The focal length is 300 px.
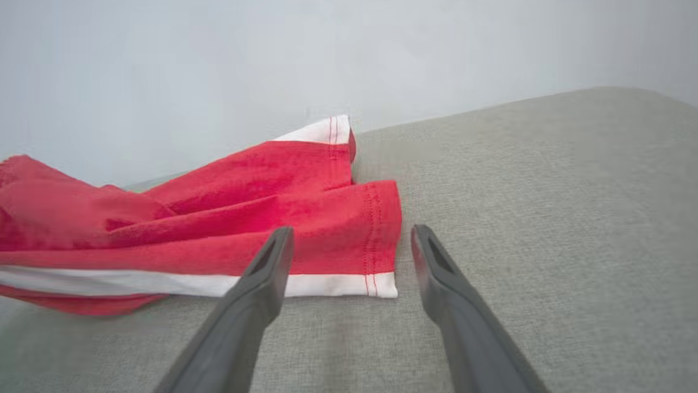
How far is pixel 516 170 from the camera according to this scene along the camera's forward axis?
0.239m

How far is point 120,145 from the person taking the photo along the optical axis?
0.611 metres

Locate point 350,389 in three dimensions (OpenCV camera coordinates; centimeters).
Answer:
(0.1, 9.3, 13.4)

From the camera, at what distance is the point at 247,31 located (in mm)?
499

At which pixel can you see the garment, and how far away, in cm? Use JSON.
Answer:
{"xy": [217, 228], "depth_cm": 21.3}

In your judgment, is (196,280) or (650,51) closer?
(196,280)

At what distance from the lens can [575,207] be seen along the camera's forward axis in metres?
0.191

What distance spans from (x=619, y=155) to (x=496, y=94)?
1.066 feet

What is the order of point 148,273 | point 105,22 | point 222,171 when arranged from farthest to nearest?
point 105,22 → point 222,171 → point 148,273

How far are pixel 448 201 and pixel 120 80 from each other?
0.614 m

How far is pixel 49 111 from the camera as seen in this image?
0.583 m

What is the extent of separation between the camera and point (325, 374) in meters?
0.142

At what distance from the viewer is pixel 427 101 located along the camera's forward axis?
1.752 ft

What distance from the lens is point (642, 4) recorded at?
1.397 feet

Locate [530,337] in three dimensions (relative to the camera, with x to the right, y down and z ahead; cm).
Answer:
(8.8, 6.8, 13.2)

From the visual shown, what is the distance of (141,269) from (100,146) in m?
0.579

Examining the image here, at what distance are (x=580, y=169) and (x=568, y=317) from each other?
0.141 meters

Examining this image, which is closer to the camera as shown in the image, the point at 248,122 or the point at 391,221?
the point at 391,221
